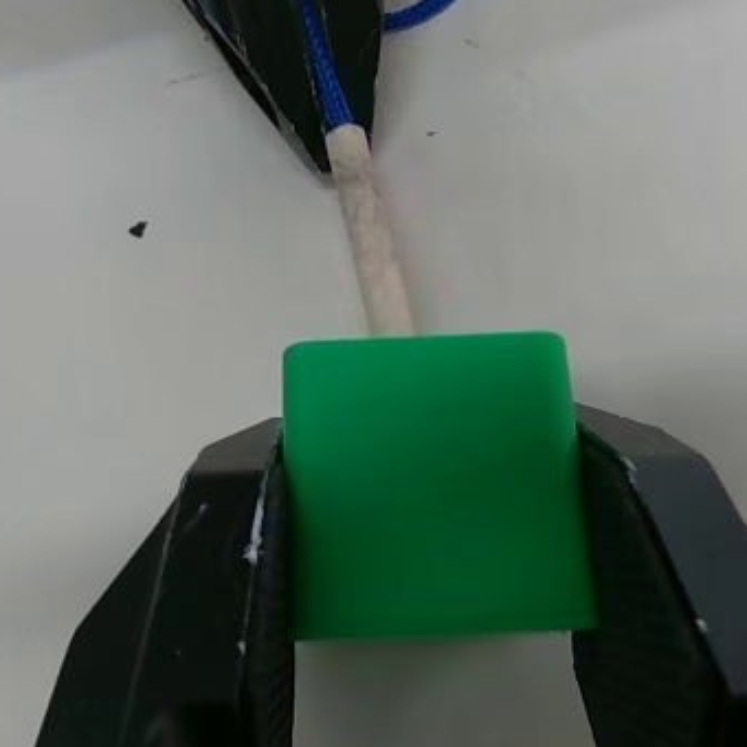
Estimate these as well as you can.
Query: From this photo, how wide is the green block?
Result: 0.027 m
